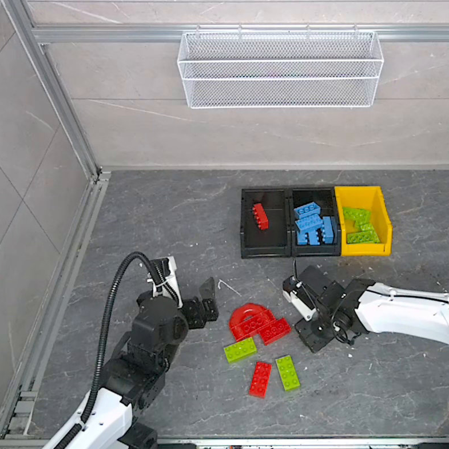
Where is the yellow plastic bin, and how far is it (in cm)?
(365, 219), 110.6 cm
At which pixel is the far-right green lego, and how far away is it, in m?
(358, 217), 1.094 m
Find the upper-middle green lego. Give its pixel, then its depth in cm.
(364, 234), 105.5 cm
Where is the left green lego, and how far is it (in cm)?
(242, 349), 87.3 cm
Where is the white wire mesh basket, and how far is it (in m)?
(210, 76), 0.956 m
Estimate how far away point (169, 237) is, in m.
1.079
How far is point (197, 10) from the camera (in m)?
0.909
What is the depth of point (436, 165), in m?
1.273
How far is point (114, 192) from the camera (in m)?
1.185
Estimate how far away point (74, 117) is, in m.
1.107
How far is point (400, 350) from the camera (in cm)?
89.0
